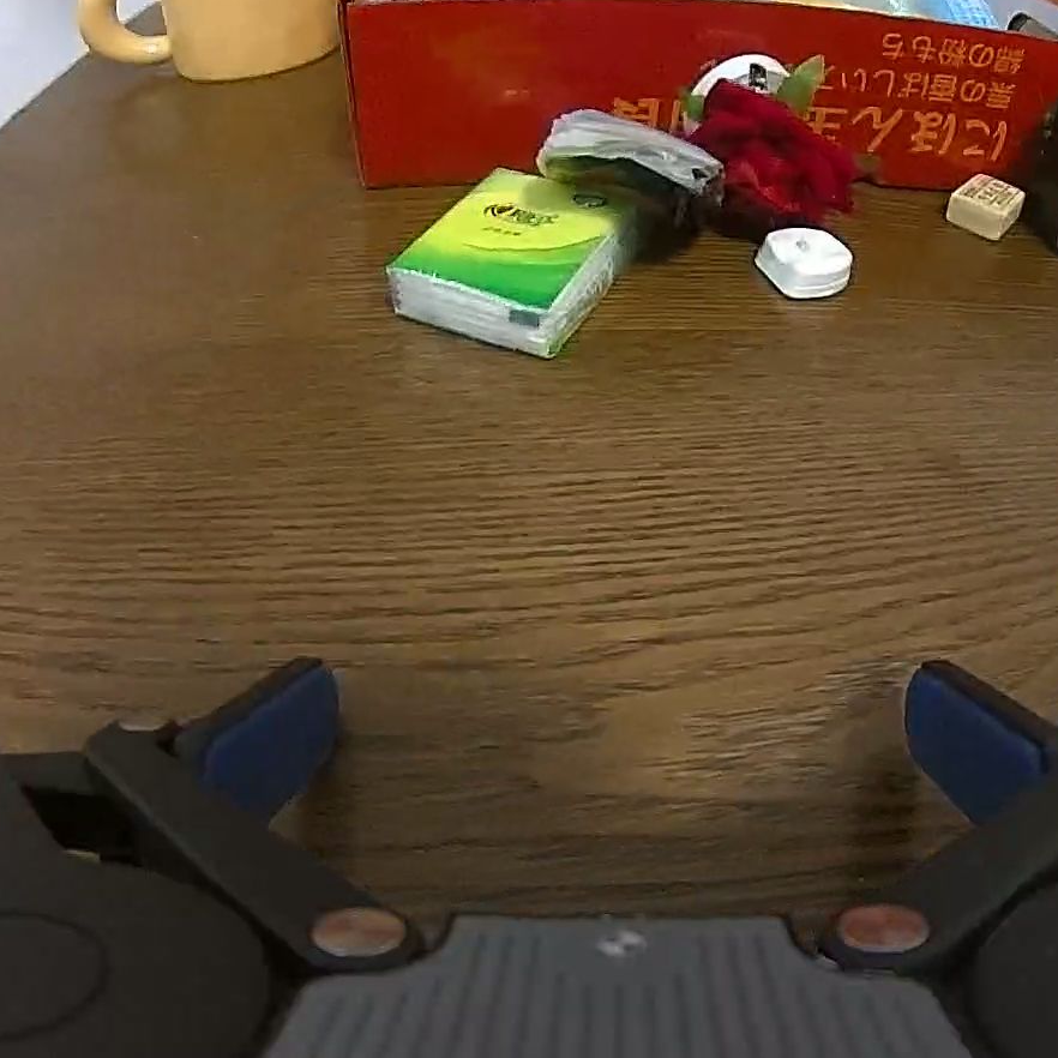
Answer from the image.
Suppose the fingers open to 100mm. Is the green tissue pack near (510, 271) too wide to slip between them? Nope
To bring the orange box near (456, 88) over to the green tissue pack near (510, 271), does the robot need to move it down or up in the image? down
